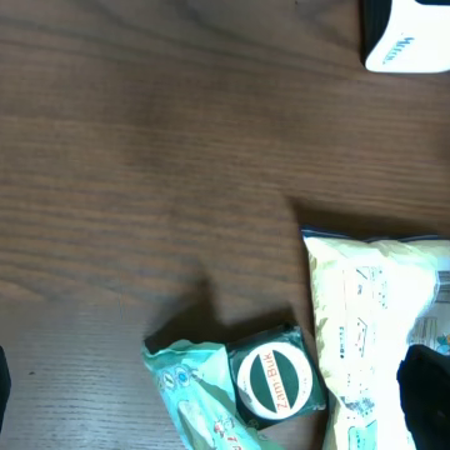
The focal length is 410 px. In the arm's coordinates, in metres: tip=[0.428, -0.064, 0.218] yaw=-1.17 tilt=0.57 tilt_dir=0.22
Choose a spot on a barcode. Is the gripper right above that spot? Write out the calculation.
Barcode: pixel (445, 285)
Going straight down, the gripper lands at: (165, 299)
Gap right in the image ≈ 0.200 m
Gap up in the image ≈ 0.014 m
Image right, in the arm's axes = (cos(yaw), sin(yaw)) = (cos(-1.17), sin(-1.17)) = (0.390, -0.921)
Image up, in the arm's axes = (-sin(yaw), cos(yaw)) = (0.921, 0.390)
Move = gap right * image right + gap up * image up = 0.200 * (0.390, -0.921) + 0.014 * (0.921, 0.390) = (0.091, -0.179) m
Goal = tip + move = (0.428, -0.064) + (0.091, -0.179) = (0.519, -0.243) m
Distance to move = sqrt(0.091^2 + (-0.179)^2) = 0.201 m
Lined up (within 0.02 m)? 0.201 >= 0.02, so no
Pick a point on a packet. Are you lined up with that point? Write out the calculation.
Packet: pixel (388, 293)
Going straight down, the gripper lands at: (165, 299)
Gap right in the image ≈ 0.149 m
Gap up in the image ≈ 0.010 m
Image right, in the arm's axes = (cos(yaw), sin(yaw)) = (cos(-1.17), sin(-1.17)) = (0.390, -0.921)
Image up, in the arm's axes = (-sin(yaw), cos(yaw)) = (0.921, 0.390)
Move = gap right * image right + gap up * image up = 0.149 * (0.390, -0.921) + 0.010 * (0.921, 0.390) = (0.067, -0.133) m
Goal = tip + move = (0.428, -0.064) + (0.067, -0.133) = (0.495, -0.197) m
Distance to move = sqrt(0.067^2 + (-0.133)^2) = 0.149 m
Lined up (within 0.02 m)? 0.149 >= 0.02, so no
